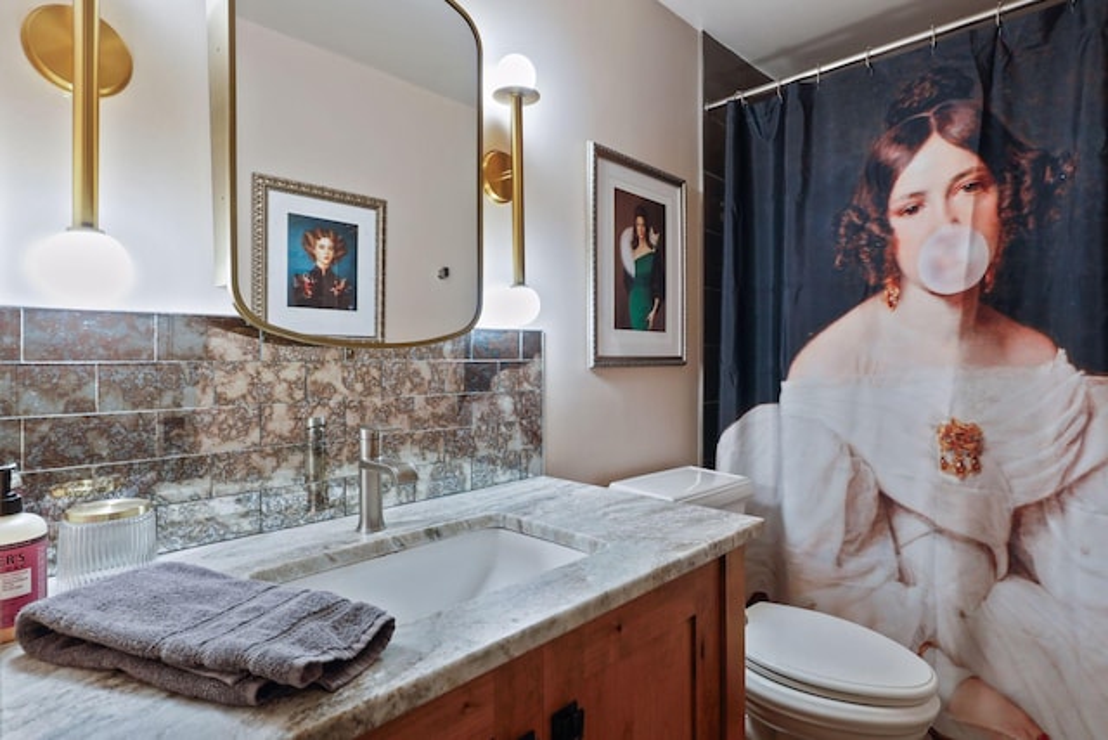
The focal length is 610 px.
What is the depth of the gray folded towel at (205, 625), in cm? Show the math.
Opposite edges: (35, 601), (368, 666)
True size ~ 33.4 cm
Size in the image = sqrt((368 - 35)**2 + (666 - 601)**2) = 339 px
Depth = focal length * true size / size in the image = 610 * 33.4 / 339 = 60.1 cm
